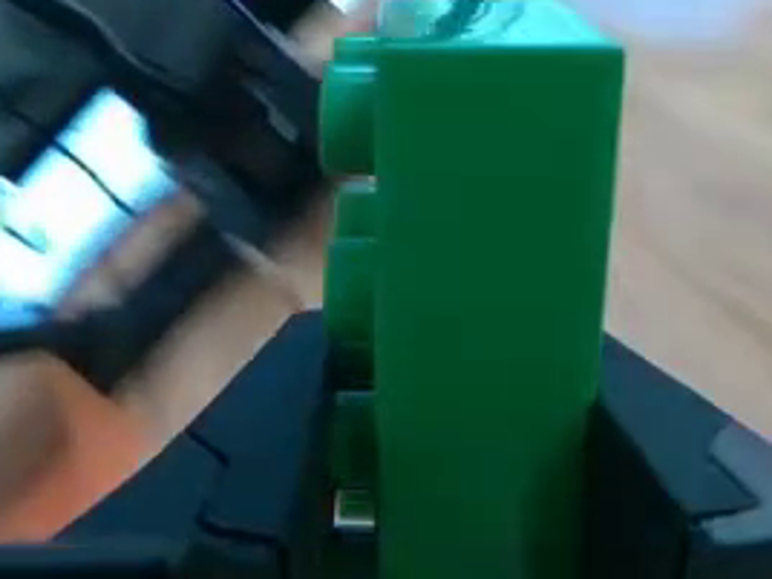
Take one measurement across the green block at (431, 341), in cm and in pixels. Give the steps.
Actual size: about 2.6 cm
Edge pixels: (333, 337), (601, 348)
Size in pixels = sqrt((601 - 333)^2 + (348 - 337)^2) = 268 px
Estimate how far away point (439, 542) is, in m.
0.085
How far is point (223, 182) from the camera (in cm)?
66.7
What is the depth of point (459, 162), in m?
0.077
